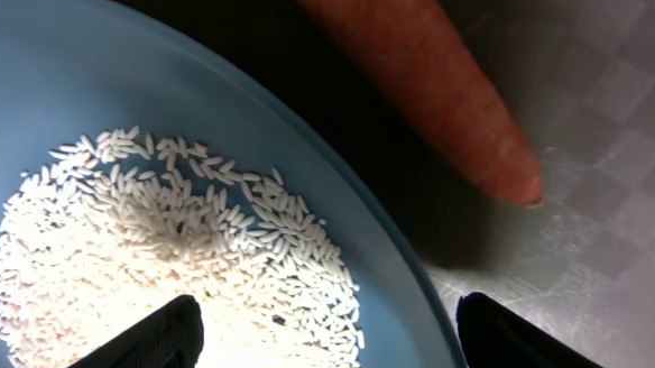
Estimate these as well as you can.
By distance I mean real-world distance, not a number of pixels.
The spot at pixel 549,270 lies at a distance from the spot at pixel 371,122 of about 6.6 cm.
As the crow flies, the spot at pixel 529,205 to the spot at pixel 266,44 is 8.6 cm.
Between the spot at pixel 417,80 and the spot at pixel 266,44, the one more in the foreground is the spot at pixel 417,80.
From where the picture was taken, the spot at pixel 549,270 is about 10.4 cm away.
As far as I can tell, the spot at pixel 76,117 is 11.4 cm from the camera.
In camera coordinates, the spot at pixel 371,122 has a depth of 10.3 cm.
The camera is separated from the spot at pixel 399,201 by 10.7 cm.
